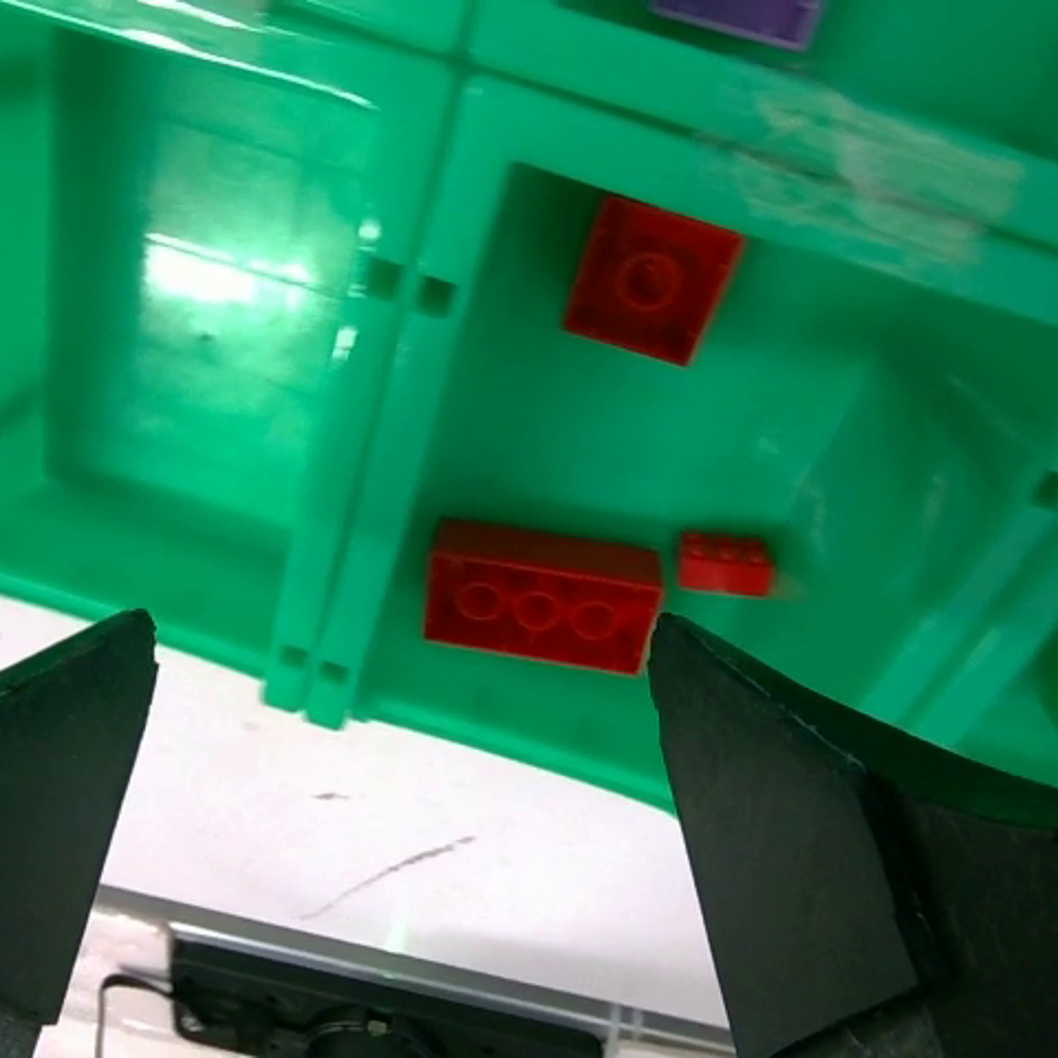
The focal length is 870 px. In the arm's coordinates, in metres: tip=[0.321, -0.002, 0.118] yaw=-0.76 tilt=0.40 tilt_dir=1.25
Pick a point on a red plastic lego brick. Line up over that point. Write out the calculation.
Red plastic lego brick: pixel (547, 596)
Going straight down, the gripper lands at: (479, 410)
Gap right in the image ≈ 0.021 m
Gap up in the image ≈ -0.047 m
Image right, in the arm's axes = (cos(yaw), sin(yaw)) = (cos(-0.76), sin(-0.76)) = (0.725, -0.689)
Image up, in the arm's axes = (-sin(yaw), cos(yaw)) = (0.689, 0.725)
Move = gap right × image right + gap up × image up = 0.021 × (0.725, -0.689) + (-0.047) × (0.689, 0.725) = (-0.017, -0.049) m
Goal = tip + move = (0.321, -0.002) + (-0.017, -0.049) = (0.304, -0.051) m
Distance to move = √((-0.017)² + (-0.049)²) = 0.052 m
Lined up before moving (within 0.02 m)? 0.052 ≥ 0.02, so no
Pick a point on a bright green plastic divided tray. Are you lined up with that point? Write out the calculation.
Bright green plastic divided tray: pixel (179, 296)
Going straight down, the gripper lands at: (479, 410)
Gap right in the image ≈ -0.085 m
Gap up in the image ≈ 0.027 m
Image right, in the arm's axes = (cos(yaw), sin(yaw)) = (cos(-0.76), sin(-0.76)) = (0.725, -0.689)
Image up, in the arm's axes = (-sin(yaw), cos(yaw)) = (0.689, 0.725)
Move = gap right × image right + gap up × image up = -0.085 × (0.725, -0.689) + 0.027 × (0.689, 0.725) = (-0.043, 0.078) m
Goal = tip + move = (0.321, -0.002) + (-0.043, 0.078) = (0.278, 0.076) m
Distance to move = √((-0.043)² + 0.078²) = 0.089 m
Lined up (within 0.02 m)? 0.089 ≥ 0.02, so no
